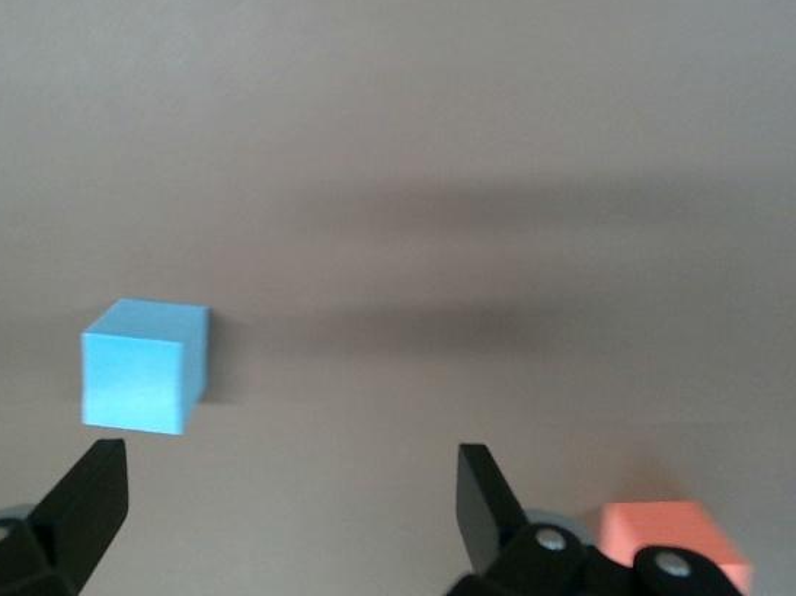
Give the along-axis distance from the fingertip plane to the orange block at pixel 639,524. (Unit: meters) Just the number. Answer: 0.204
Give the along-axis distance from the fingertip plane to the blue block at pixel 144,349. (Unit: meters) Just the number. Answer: 0.162
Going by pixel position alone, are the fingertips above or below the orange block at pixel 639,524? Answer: above
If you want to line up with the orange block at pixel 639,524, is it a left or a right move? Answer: right
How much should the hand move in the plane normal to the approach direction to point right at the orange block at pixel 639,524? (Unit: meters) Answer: 0.225 right, 0.156 down
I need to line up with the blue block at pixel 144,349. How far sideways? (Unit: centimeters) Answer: 9.7 left
